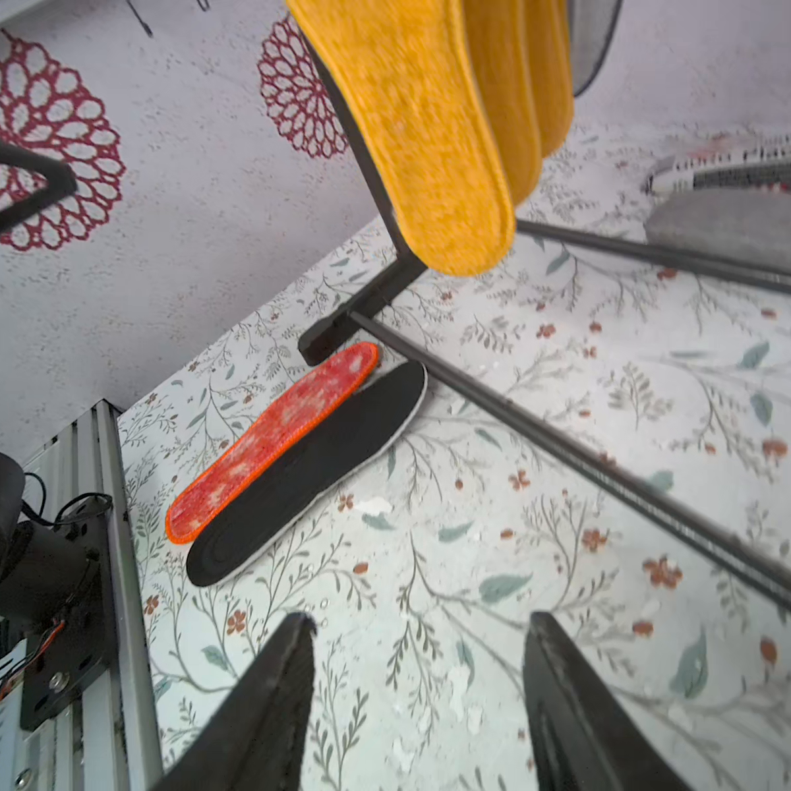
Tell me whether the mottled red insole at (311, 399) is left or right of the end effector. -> Left!
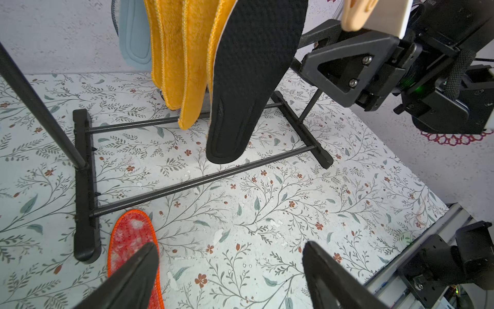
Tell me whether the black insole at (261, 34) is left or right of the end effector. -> Right!
